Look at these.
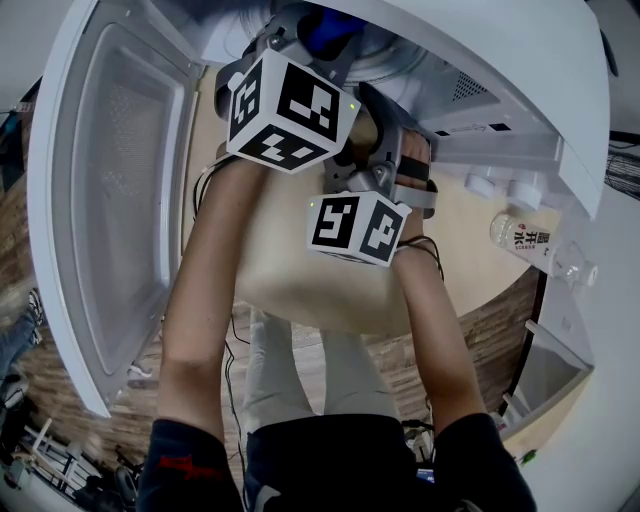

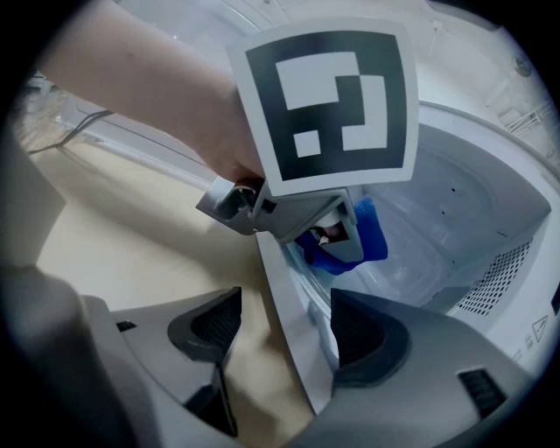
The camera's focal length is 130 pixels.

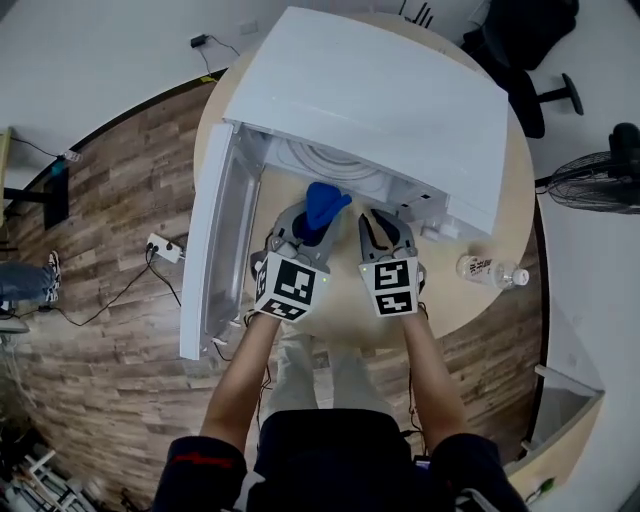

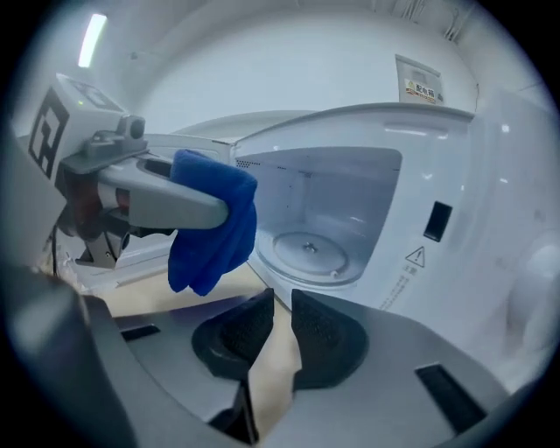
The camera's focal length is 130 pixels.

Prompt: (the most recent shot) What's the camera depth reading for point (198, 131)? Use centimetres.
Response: About 126.5 centimetres.

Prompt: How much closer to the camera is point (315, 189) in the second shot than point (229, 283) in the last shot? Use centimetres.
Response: 17.2 centimetres.

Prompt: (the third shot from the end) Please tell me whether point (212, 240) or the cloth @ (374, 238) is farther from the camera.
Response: Point (212, 240).

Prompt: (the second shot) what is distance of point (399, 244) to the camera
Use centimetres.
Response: About 24.5 centimetres.

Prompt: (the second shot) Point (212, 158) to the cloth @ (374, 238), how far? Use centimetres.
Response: About 18.5 centimetres.

